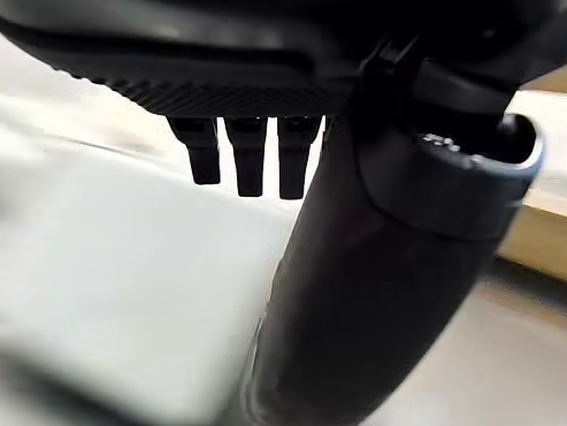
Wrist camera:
Find the depth of the spot at pixel (332, 182). Answer: Somewhere near 0.065 m.
depth from camera for the spot at pixel (206, 85) Answer: Looks like 0.063 m.
Check whether the distance from the camera to the spot at pixel (372, 251) is below 0.03 m. Answer: no
Estimate, in the real 3D scene, the distance from the spot at pixel (529, 127) to the spot at pixel (364, 326). Answer: I'd say 0.046 m.
What is the depth value of the spot at pixel (424, 267)? Answer: The camera is 0.061 m from the spot at pixel (424, 267).
What's the camera's distance to the spot at pixel (529, 127)? Answer: About 0.057 m.
Camera-to-spot at pixel (427, 269) range? Answer: Looks like 0.062 m.
is the spot at pixel (364, 326) further away than 0.041 m from cam Answer: yes
